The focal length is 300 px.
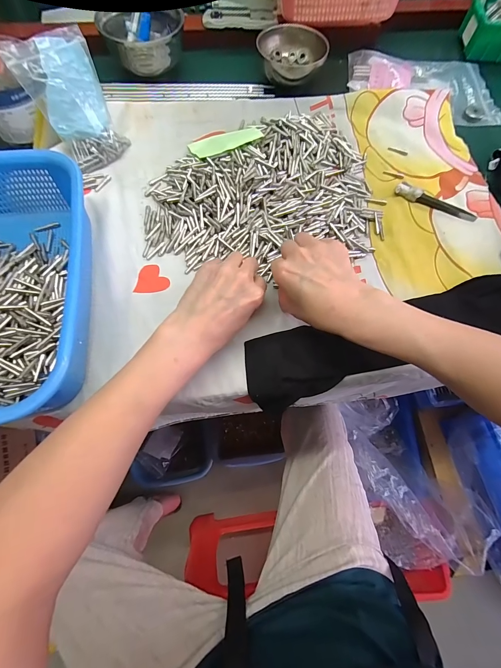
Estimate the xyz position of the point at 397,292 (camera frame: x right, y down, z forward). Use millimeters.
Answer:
(171, -48, 347)

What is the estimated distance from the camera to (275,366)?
30.6 centimetres

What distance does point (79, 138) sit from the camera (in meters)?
0.387

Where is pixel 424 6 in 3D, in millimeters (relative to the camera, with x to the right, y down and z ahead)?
(336, -632, 573)

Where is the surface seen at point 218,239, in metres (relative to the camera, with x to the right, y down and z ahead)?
(-0.039, -0.115, 0.361)

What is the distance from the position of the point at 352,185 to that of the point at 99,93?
344 mm

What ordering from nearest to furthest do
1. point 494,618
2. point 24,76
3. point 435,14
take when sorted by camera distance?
point 24,76 → point 435,14 → point 494,618

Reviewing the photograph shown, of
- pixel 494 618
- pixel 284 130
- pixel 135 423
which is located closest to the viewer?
pixel 135 423

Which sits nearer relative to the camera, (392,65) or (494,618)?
(392,65)

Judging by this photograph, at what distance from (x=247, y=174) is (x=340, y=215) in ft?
0.432

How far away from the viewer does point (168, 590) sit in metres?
0.445

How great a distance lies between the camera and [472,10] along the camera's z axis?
0.507 metres

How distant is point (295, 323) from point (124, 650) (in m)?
0.472

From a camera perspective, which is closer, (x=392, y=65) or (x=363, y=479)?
(x=392, y=65)

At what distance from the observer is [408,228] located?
38.0cm

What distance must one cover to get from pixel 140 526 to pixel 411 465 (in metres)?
0.726

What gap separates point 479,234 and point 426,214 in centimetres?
6.9

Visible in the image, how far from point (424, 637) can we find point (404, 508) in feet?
1.280

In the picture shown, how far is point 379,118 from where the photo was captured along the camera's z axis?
0.451 m

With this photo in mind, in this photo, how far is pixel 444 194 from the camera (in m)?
0.406

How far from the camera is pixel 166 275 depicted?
349 millimetres

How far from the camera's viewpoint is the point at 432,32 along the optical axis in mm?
587

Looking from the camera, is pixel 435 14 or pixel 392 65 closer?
pixel 392 65
